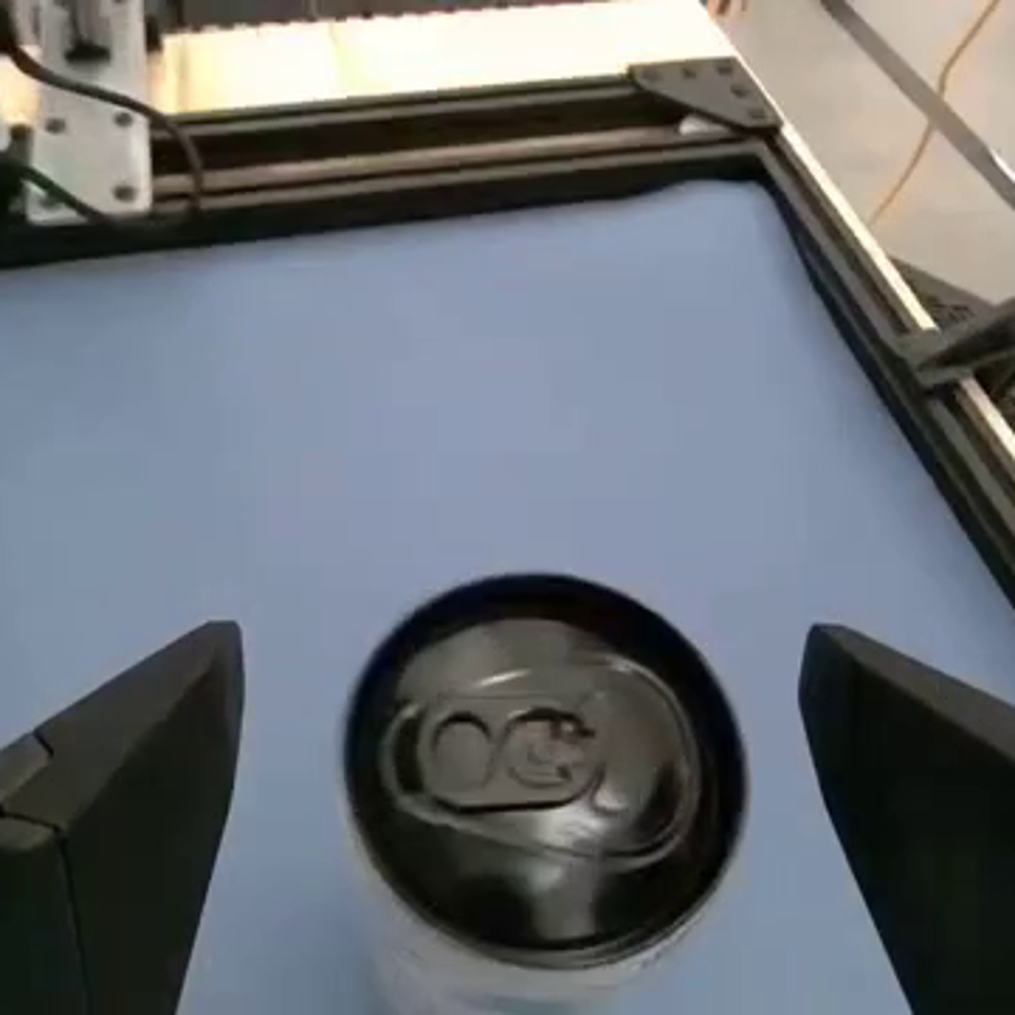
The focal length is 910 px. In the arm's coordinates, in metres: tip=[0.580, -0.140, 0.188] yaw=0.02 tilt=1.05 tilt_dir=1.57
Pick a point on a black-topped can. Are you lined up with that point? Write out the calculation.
Black-topped can: at (539, 731)
Going straight down, the gripper lands at: (516, 753)
Gap right in the image ≈ 0.004 m
Gap up in the image ≈ 0.004 m
Image right, in the arm's axes = (cos(yaw), sin(yaw)) = (cos(0.02), sin(0.02)) = (1.000, 0.020)
Image up, in the arm's axes = (-sin(yaw), cos(yaw)) = (-0.020, 1.000)
Move = gap right * image right + gap up * image up = 0.004 * (1.000, 0.020) + 0.004 * (-0.020, 1.000) = (0.004, 0.004) m
Goal = tip + move = (0.580, -0.140) + (0.004, 0.004) = (0.584, -0.136) m
Length of the move = sqrt(0.004^2 + 0.004^2) = 0.006 m
Lined up (within 0.02 m)? 0.006 < 0.02, so yes
